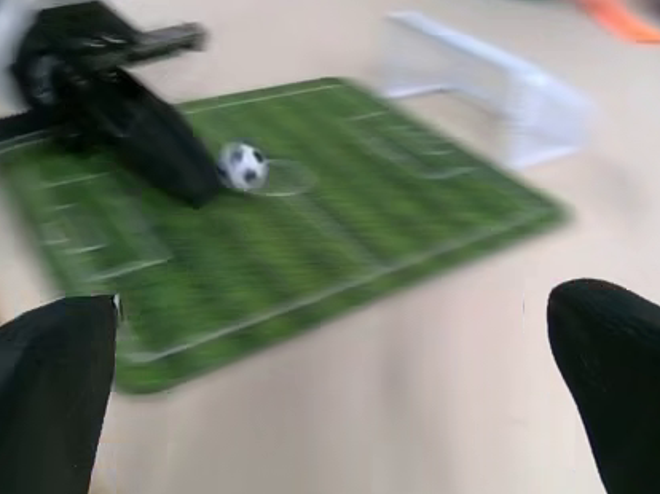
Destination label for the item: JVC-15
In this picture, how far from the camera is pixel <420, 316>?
235 mm
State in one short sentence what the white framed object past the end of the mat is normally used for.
It is a goal that players try to get the ball into to score.
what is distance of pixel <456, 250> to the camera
272 mm
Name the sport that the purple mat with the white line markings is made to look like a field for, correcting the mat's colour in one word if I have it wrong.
Green
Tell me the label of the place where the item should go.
JVC-15
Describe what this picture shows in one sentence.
A blurry view shows a black robotic gripper near a small black and white ball on a toy pitch mat, with a white toy goal beyond it on a pale surface.
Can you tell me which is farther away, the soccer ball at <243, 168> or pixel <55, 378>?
The soccer ball at <243, 168>
